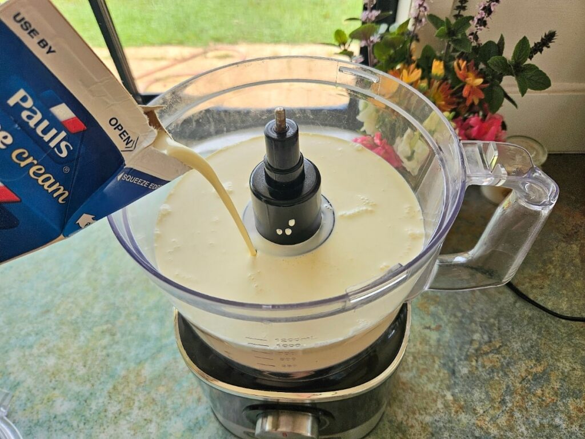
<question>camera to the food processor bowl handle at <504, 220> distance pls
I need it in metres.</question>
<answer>I'd say 0.374 metres.</answer>
